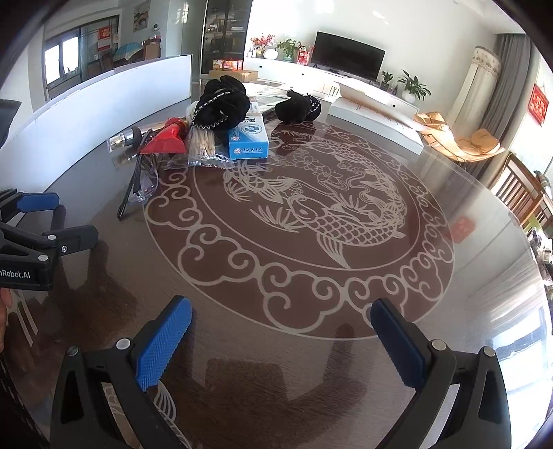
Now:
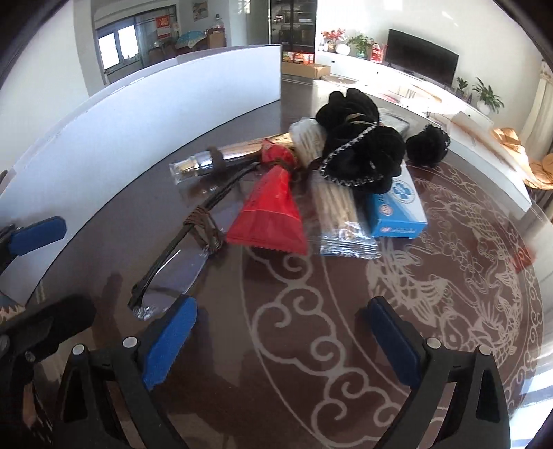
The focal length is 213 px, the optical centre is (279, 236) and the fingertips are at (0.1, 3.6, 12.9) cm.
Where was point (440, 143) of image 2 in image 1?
[301, 103]
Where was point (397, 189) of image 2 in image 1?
[249, 128]
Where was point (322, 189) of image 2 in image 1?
[194, 133]
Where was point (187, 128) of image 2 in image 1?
[119, 120]
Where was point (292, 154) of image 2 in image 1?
[183, 122]
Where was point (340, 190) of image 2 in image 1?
[204, 131]
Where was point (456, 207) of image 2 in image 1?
[319, 144]
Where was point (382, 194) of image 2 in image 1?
[232, 129]
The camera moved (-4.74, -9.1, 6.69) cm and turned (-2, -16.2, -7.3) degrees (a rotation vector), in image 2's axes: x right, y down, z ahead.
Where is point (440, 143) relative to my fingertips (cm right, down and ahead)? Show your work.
Match in image 1: (301, 103)
Lens distortion: significant, but it mostly cancels in the depth
Without the rotation = (301, 103) rotated by (2, 16.2, 7.3) degrees = (387, 89)
Parallax in y = 89 - 143 = -54 px
Pixels from centre = 89 - 236 = -147 px
Depth = (focal length * move down - pixels from centre * move ahead) / parallax = (213 * (-9.1) - (-147) * 6.69) / (-54) = (-1938.3 - (-983.43)) / (-54) = -954.87 / (-54) = 17.7 cm
Right of the camera: about 18.6 cm
Down from the camera: about -10.8 cm
Offset = (right, down, depth) - fingertips = (18.6, -10.8, 17.7) - (0.1, 3.6, 12.9) = (18.5, -14.4, 4.8) cm
Between the fingers? no
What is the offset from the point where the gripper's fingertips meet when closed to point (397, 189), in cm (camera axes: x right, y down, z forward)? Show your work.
Match in image 1: (249, 128)
Lens distortion: too large to triangulate
Depth: about 14.0 cm
Right of the camera: about 8.9 cm
Down from the camera: about -3.6 cm
Offset = (right, down, depth) - fingertips = (8.9, -3.6, 14.0) - (0.1, 3.6, 12.9) = (8.8, -7.2, 1.1) cm
Between the fingers? no
